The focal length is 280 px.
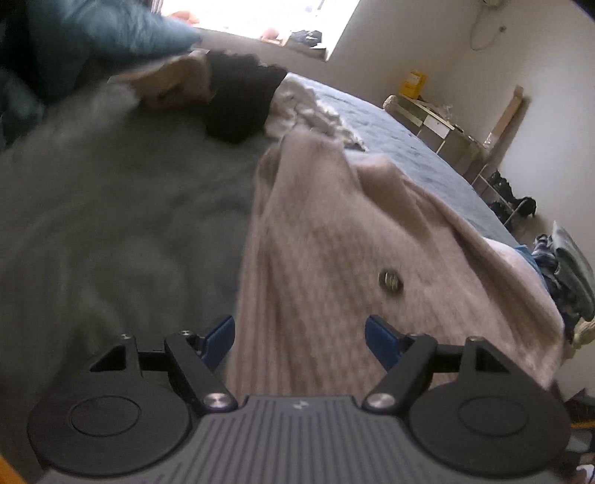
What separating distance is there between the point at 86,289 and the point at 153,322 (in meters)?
0.065

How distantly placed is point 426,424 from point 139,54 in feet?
3.279

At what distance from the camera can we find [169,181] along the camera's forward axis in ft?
0.995

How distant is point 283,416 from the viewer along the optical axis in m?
0.058

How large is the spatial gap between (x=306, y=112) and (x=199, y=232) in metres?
0.531

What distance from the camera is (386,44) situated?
180.5 centimetres

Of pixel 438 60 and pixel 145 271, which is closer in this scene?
pixel 145 271

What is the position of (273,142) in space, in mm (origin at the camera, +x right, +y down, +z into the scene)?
(-49, -213, 503)

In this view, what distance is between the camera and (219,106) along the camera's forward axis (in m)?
0.471

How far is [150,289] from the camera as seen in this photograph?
0.652ft

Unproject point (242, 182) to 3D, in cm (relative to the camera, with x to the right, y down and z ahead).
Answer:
(-7.7, -9.5, 36.3)

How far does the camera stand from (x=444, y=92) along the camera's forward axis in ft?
6.822

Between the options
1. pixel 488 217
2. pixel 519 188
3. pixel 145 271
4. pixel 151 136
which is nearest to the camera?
pixel 145 271

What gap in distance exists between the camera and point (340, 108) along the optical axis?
999 millimetres

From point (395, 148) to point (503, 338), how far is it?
73.1 centimetres

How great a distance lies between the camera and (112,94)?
1.393 feet

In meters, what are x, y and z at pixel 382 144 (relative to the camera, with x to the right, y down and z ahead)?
(0.271, -0.351, 0.824)

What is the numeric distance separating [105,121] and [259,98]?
1.011 feet

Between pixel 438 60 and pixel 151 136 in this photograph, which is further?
pixel 438 60

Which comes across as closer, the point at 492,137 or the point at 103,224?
the point at 103,224

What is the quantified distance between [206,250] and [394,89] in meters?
2.565

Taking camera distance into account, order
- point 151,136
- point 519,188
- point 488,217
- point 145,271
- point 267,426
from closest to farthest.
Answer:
point 267,426
point 145,271
point 151,136
point 488,217
point 519,188

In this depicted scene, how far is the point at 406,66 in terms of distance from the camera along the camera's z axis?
1946 mm
